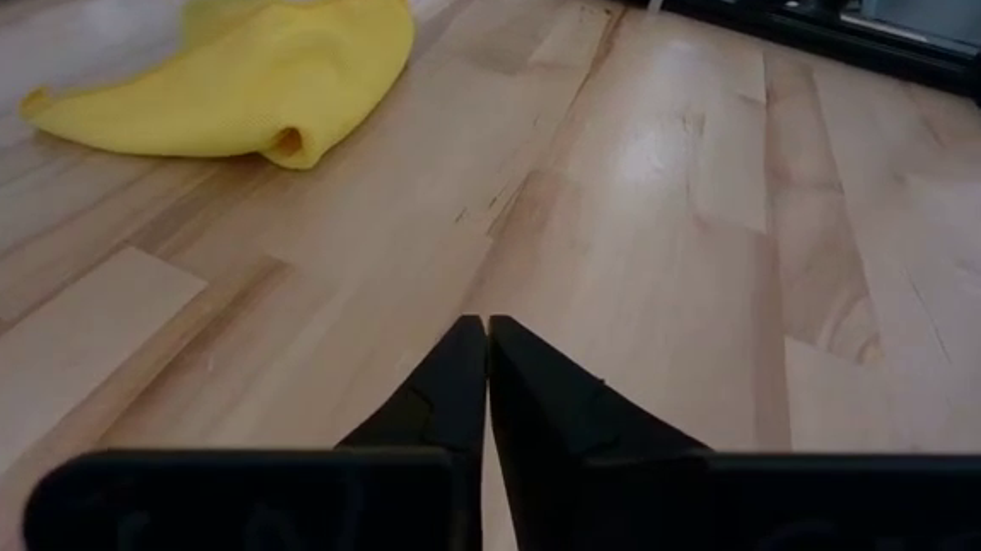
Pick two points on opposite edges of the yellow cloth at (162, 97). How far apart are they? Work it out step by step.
Actual span ≈ 21.7 cm
Edges: (27, 120), (406, 57)
Apparent span = sqrt((406 - 27)^2 + (120 - 57)^2) = 384 px
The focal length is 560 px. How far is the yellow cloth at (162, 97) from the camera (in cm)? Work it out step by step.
Distance from the camera = focal length * actual span / apparent span = 560 * 21.7 / 384 = 31.6 cm
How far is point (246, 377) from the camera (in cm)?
19.8
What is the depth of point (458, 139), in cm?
33.6
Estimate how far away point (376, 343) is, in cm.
21.8
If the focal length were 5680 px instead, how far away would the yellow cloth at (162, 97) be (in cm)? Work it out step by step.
Distance from the camera = focal length * actual span / apparent span = 5680 * 21.7 / 384 = 321.0 cm
